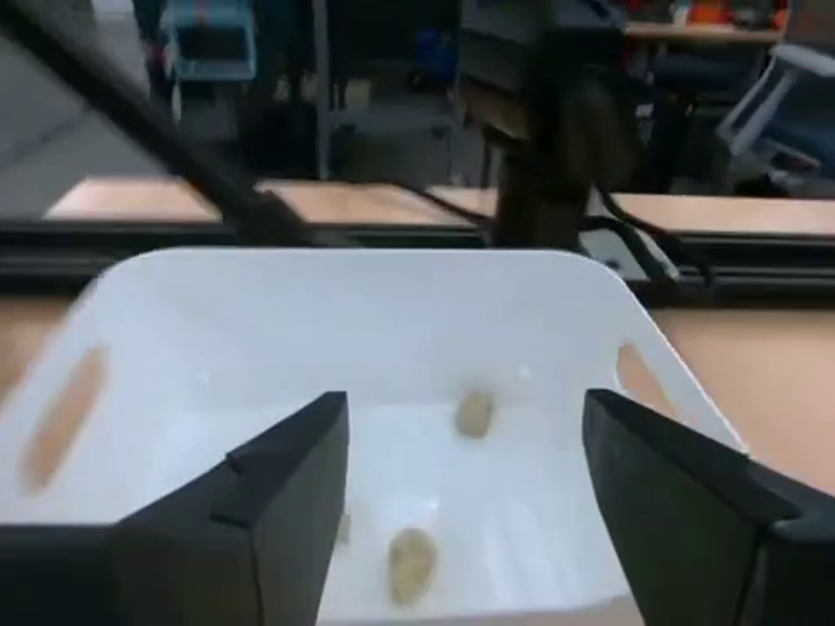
Along the tool's pointing axis, how far past the tip is the white rectangular plastic tray at (367, 364)?
A) 50.9 cm
B) 13.3 cm
C) 99.6 cm
D) 26.0 cm
B
The white rectangular plastic tray at (367, 364) sideways from the fingers: how far?
A) 2.9 cm to the left
B) 2.9 cm to the right
A
